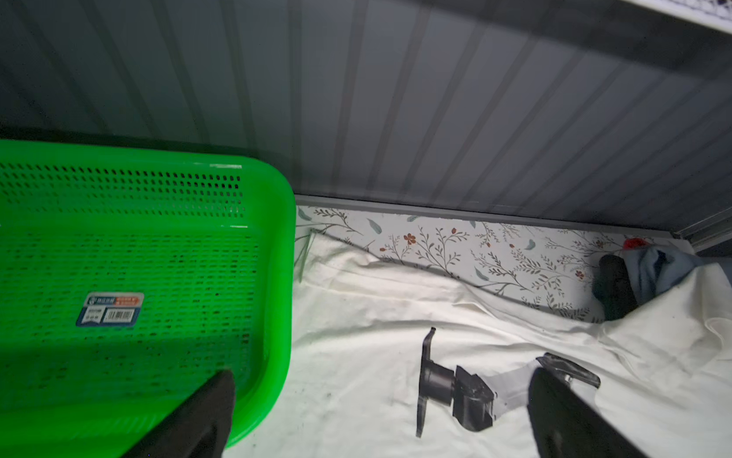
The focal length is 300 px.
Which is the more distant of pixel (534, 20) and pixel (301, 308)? pixel (301, 308)
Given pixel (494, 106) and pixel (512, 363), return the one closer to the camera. pixel (494, 106)
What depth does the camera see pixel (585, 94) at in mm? 327 millimetres
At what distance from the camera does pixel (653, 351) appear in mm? 373 millimetres
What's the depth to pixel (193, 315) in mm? 357 millimetres
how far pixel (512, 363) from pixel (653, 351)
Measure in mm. 176 millimetres
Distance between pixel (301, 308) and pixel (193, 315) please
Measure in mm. 120 millimetres
